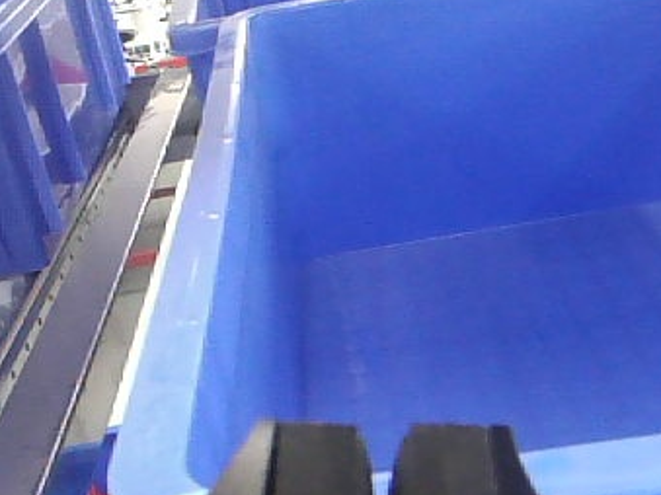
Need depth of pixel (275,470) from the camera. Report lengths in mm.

Looks like 106 millimetres.

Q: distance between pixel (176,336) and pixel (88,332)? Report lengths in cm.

roughly 32.5 centimetres

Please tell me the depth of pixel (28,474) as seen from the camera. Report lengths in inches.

Around 17.5 inches.

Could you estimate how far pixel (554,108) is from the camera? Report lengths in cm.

57.8 centimetres or so.

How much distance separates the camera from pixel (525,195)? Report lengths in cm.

It's 60.2 centimetres away.

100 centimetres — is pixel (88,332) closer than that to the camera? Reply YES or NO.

YES

